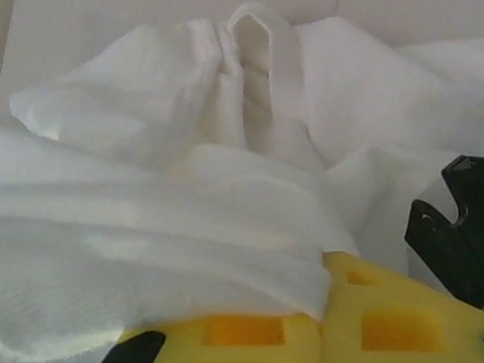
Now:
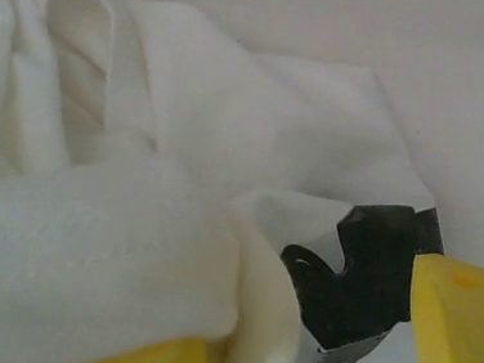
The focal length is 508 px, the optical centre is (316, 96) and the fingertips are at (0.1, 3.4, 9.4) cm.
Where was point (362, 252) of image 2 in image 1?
[477, 200]
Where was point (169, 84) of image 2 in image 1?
[317, 82]
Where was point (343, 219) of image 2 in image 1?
[447, 166]
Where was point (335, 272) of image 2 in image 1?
[451, 222]
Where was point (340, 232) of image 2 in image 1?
[447, 179]
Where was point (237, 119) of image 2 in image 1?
[371, 100]
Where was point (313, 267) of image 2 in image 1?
[435, 221]
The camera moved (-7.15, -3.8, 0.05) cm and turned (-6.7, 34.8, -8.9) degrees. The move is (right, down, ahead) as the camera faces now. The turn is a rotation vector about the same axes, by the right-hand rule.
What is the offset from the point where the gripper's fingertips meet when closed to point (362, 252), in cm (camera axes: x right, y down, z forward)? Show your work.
Match in image 1: (477, 200)
Lens distortion: small
Without the rotation = (477, 200) rotated by (6.7, -34.8, 8.9) degrees = (146, 137)
Shift in x = 146 - 362 = -216 px
Pixels from centre = 146 - 316 = -170 px
Depth = (focal length · move right - pixels from centre · move ahead) / shift = (508 · (-7.15) - (-170) · 0.05) / (-216) = (-3632.2 - (-8.5)) / (-216) = -3623.7 / (-216) = 16.8 cm
Right of the camera = (x - centre x) · depth / focal length = (362 - 316) · 16.8 / 508 = 1.5 cm
Down from the camera = (y - centre y) · depth / focal length = (252 - 96) · 16.8 / 508 = 5.2 cm
From the fingertips = (right, down, depth) - fingertips = (1.5, 5.2, 16.8) - (0.1, 3.4, 9.4) = (1.4, 1.8, 7.4) cm
Between the fingers? no
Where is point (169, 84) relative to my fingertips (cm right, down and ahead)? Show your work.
Match in image 1: (317, 82)
Lens distortion: small
Without the rotation = (317, 82) rotated by (6.7, -34.8, 8.9) degrees = (-28, -17)
Shift in x = -28 - 169 = -197 px
Pixels from centre = -28 - 316 = -344 px
Depth = (focal length · move right - pixels from centre · move ahead) / shift = (508 · (-7.15) - (-344) · 0.05) / (-197) = (-3632.2 - (-17.2)) / (-197) = -3615 / (-197) = 18.4 cm
Right of the camera = (x - centre x) · depth / focal length = (169 - 316) · 18.4 / 508 = -5.3 cm
Down from the camera = (y - centre y) · depth / focal length = (84 - 96) · 18.4 / 508 = -0.4 cm
From the fingertips = (right, down, depth) - fingertips = (-5.3, -0.4, 18.4) - (0.1, 3.4, 9.4) = (-5.4, -3.8, 9.0) cm
Between the fingers? no
